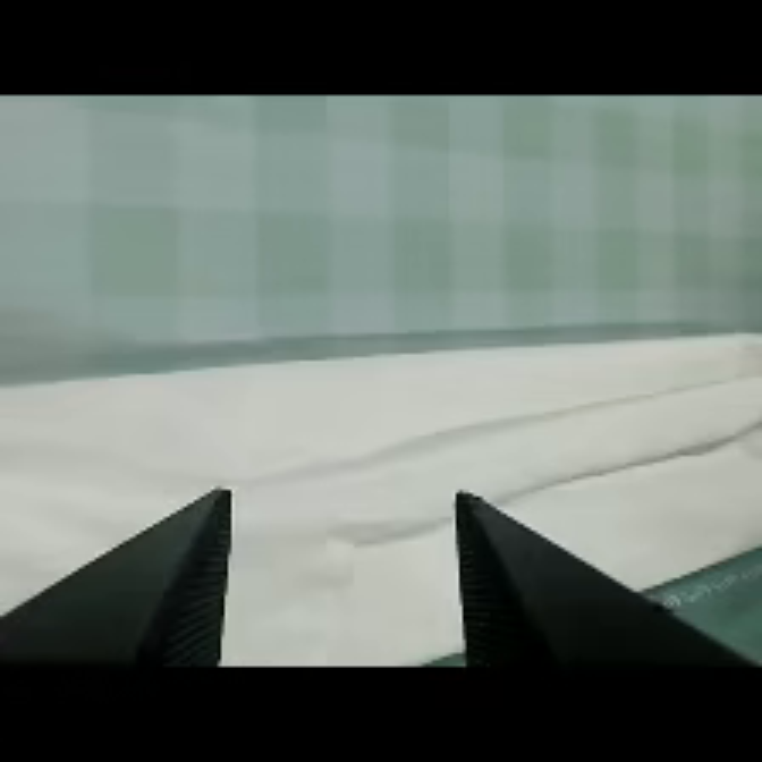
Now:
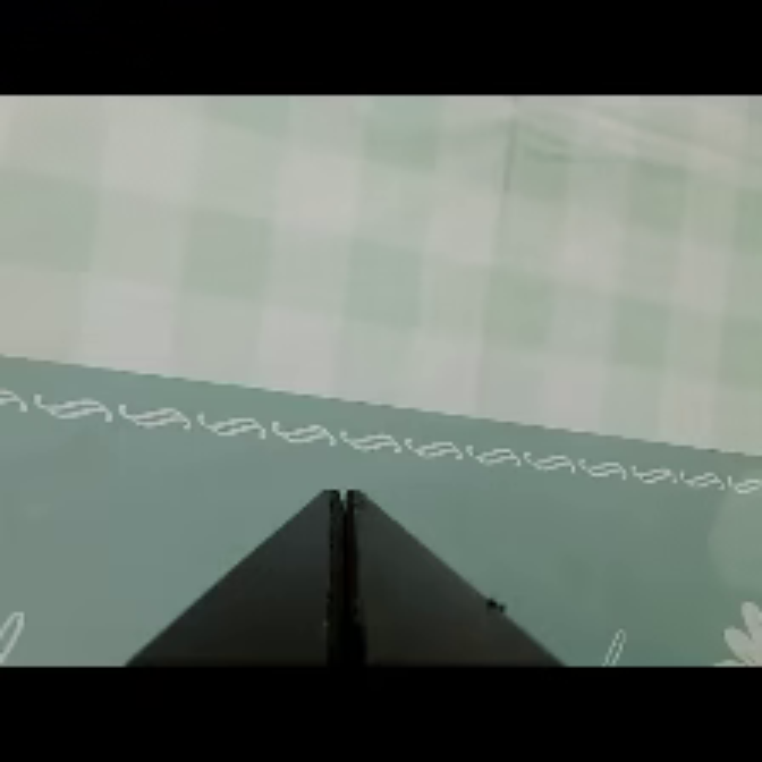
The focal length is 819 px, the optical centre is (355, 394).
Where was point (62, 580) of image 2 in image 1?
out of view
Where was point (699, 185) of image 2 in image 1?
[472, 383]
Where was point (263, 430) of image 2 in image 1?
out of view
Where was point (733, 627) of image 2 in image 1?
out of view
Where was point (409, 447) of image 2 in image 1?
out of view
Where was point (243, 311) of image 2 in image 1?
out of view
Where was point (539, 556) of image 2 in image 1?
out of view
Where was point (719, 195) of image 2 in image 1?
[493, 385]
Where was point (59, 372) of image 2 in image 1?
out of view
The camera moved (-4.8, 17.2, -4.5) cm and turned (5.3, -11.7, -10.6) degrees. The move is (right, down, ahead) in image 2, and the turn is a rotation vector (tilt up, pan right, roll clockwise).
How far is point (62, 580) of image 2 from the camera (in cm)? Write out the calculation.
Same point in image 1: out of view, so can't triangulate
Estimated depth: about 34.5 cm
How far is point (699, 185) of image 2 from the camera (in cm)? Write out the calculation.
Same point in image 1: (472, 383)
Lens distortion: small
Without the rotation = (472, 383) rotated by (-5.3, 11.7, 10.6) degrees = (643, 499)
Shift in y = 499 - 185 = 314 px
Pixels from centre = 499 - 394 = 105 px
Depth = (focal length * move down - pixels from centre * move ahead) / shift = (819 * 17.2 - 105 * (-4.5)) / 314 = (14086.8 - (-472.5)) / 314 = 14559.3 / 314 = 46.4 cm
